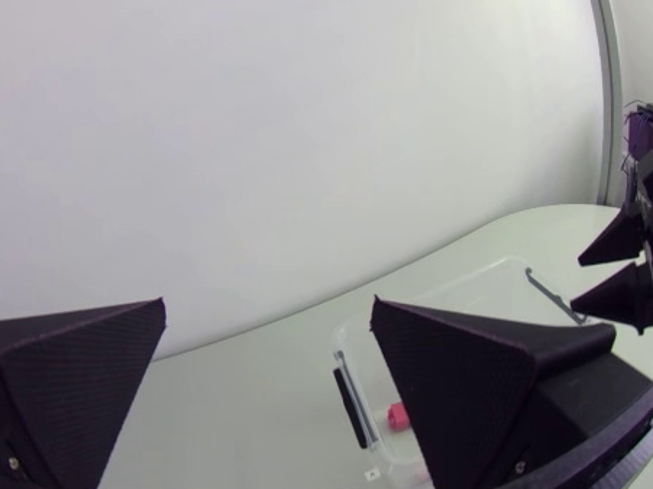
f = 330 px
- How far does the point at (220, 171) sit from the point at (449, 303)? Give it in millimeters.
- 399 mm
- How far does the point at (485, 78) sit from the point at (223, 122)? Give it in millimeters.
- 619 mm
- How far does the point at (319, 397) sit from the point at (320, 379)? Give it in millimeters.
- 35 mm
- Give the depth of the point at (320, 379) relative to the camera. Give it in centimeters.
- 51.3 cm
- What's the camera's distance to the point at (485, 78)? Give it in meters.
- 0.654 m
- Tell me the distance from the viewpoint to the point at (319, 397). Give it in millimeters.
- 484 mm
